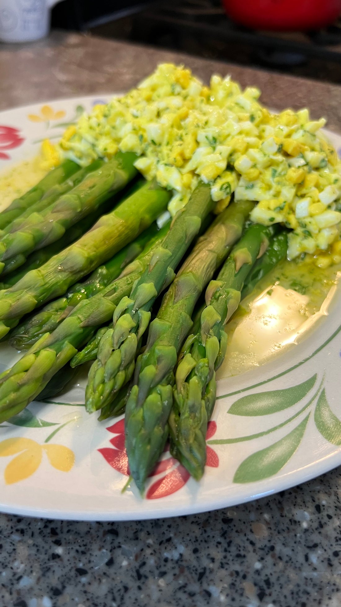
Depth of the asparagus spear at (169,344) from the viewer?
31.8 cm.

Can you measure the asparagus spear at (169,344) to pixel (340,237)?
15.9 cm.

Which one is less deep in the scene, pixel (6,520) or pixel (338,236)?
Pixel (6,520).

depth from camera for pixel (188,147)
41.5 cm.

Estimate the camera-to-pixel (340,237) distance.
42.9 cm.

